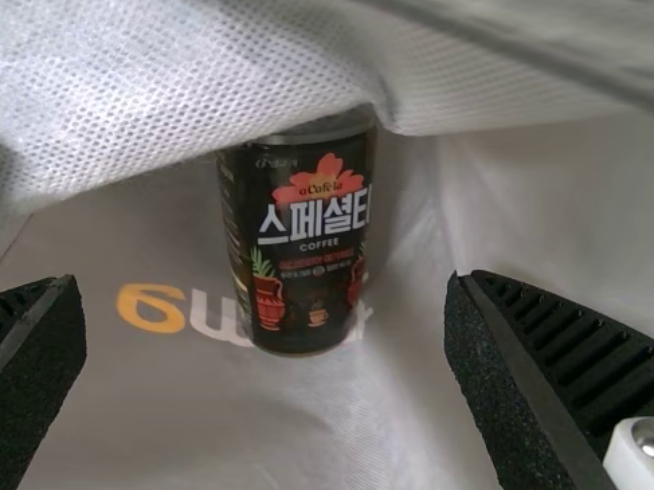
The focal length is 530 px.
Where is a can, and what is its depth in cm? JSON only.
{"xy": [294, 184], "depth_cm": 21.5}
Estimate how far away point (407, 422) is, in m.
0.258
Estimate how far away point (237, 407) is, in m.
0.280
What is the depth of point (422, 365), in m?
0.272
